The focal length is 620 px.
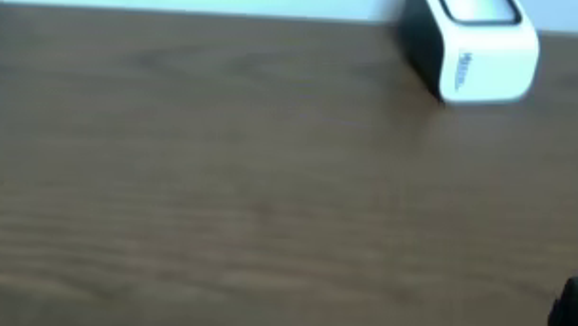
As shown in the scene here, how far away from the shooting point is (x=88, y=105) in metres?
0.47

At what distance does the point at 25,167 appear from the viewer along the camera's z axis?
0.41m

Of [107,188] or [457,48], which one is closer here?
[107,188]

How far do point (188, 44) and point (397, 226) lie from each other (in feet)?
0.89

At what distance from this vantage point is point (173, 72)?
1.712ft

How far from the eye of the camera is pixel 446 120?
0.52 m

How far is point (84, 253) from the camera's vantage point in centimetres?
35.8

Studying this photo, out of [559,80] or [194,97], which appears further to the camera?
[559,80]

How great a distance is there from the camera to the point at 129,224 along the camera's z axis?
38.0cm

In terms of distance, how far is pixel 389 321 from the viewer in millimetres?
351

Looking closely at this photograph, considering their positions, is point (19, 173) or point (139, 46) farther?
point (139, 46)

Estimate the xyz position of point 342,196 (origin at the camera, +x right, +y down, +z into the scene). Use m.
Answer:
(0.035, 0.021, 0.425)

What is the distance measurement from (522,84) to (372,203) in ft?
0.67

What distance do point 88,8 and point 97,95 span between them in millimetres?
165

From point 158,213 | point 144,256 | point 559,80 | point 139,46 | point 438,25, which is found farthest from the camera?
point 559,80

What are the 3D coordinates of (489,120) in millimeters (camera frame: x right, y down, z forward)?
(166, -37, 523)

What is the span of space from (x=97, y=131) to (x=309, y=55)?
22.0 cm

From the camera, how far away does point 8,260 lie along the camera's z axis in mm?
346

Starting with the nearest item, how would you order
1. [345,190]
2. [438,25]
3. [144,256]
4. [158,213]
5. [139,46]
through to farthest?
[144,256], [158,213], [345,190], [438,25], [139,46]

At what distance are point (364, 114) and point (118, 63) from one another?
216 millimetres

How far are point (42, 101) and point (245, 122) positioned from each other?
0.16m

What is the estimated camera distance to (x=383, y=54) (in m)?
0.59

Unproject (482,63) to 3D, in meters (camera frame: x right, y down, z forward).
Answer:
(0.159, -0.083, 0.513)
